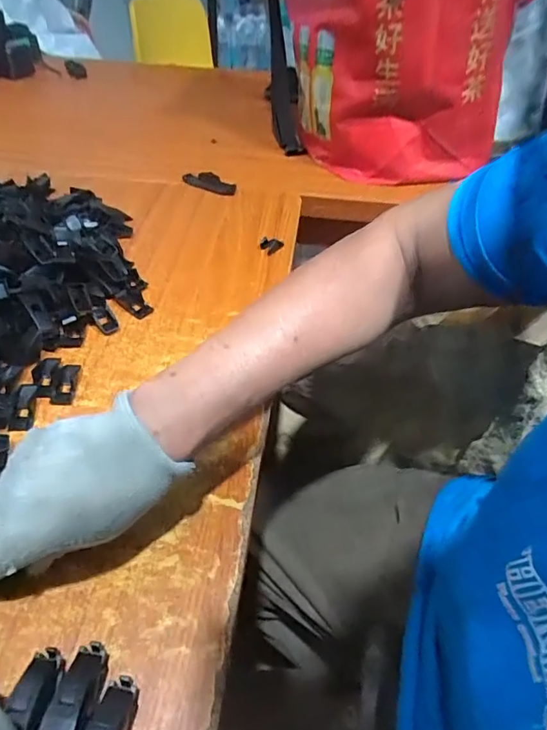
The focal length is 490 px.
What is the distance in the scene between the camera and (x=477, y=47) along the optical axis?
59.9 cm

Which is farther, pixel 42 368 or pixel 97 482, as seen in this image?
pixel 42 368

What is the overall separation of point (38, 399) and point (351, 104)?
1.745ft

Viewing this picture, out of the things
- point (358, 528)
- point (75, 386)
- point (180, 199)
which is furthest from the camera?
point (180, 199)

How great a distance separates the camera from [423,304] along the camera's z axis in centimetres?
35.0

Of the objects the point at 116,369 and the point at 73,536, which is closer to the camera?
the point at 73,536

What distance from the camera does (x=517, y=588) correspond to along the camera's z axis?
248 millimetres

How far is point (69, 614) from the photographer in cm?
29.2

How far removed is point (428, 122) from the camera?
642 millimetres

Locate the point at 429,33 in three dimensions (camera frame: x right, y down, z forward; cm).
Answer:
(17.9, -37.9, 57.6)

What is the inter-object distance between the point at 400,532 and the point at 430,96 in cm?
52.2

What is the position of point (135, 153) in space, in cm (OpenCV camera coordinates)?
(-21.0, -32.0, 74.8)

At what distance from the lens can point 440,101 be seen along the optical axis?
2.048 ft

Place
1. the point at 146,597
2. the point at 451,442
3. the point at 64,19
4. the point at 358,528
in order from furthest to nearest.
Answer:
1. the point at 64,19
2. the point at 451,442
3. the point at 358,528
4. the point at 146,597

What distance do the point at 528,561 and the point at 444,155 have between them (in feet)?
1.934

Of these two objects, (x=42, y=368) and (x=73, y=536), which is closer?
(x=73, y=536)

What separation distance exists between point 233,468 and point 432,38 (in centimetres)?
54.3

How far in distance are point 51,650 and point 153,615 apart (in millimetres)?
57

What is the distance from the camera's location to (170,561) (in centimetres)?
31.7

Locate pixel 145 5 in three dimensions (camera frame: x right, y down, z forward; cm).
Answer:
(-50.3, -140.8, 195.4)

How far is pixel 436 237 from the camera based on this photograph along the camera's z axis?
330 mm

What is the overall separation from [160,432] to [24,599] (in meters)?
0.136

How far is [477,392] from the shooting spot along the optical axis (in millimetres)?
470
